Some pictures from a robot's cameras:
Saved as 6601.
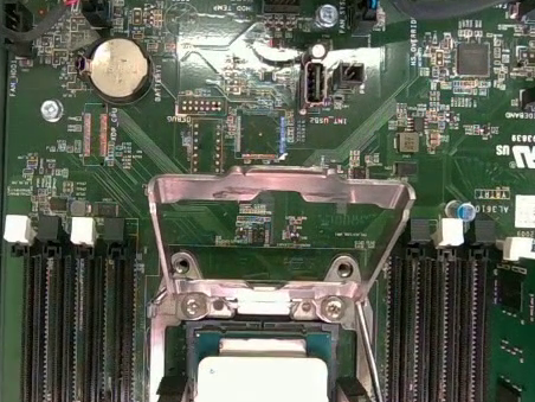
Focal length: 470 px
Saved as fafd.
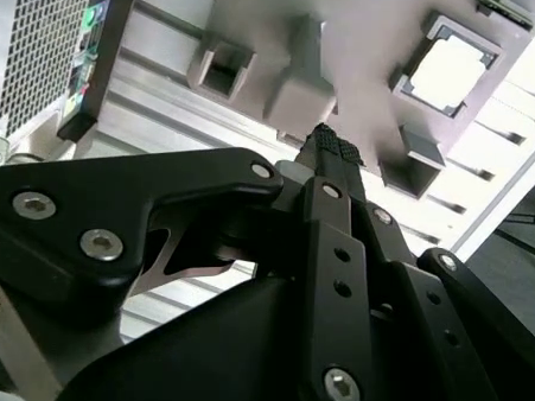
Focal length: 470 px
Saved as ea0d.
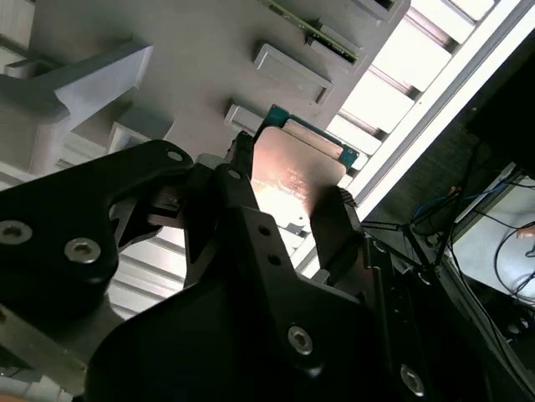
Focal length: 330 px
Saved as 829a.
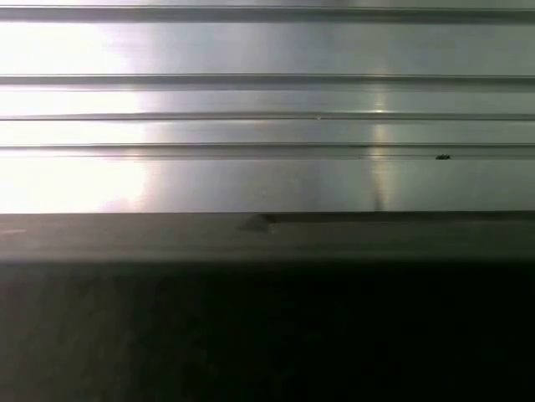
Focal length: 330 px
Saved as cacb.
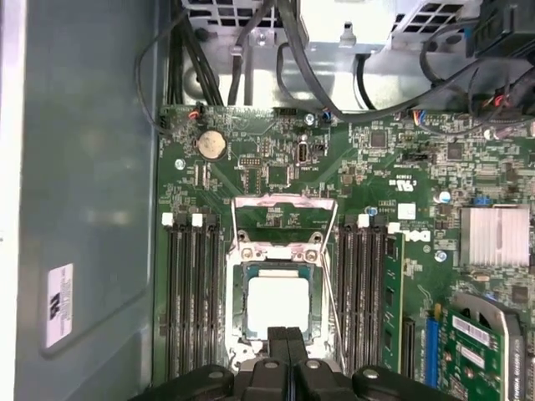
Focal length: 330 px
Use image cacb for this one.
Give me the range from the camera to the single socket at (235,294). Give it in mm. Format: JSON {"result_mm": 241}
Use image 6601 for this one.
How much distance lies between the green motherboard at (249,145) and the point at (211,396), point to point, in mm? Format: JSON {"result_mm": 84}
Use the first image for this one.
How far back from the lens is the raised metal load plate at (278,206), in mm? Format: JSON {"result_mm": 163}
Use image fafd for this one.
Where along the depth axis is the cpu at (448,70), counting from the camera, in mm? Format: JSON {"result_mm": 331}
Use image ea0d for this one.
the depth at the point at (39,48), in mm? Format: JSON {"result_mm": 235}
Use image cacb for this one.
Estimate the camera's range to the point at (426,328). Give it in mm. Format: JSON {"result_mm": 245}
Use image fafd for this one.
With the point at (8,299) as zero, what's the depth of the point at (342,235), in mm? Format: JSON {"result_mm": 27}
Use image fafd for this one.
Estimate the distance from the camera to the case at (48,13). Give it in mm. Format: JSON {"result_mm": 249}
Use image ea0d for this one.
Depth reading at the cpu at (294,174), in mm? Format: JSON {"result_mm": 147}
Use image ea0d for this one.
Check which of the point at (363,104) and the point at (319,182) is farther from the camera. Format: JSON {"result": "point at (363,104)"}
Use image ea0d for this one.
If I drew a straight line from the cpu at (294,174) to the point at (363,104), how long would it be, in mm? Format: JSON {"result_mm": 147}
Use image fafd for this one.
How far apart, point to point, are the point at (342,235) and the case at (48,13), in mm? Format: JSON {"result_mm": 225}
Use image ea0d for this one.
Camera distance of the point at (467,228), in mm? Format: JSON {"result_mm": 1207}
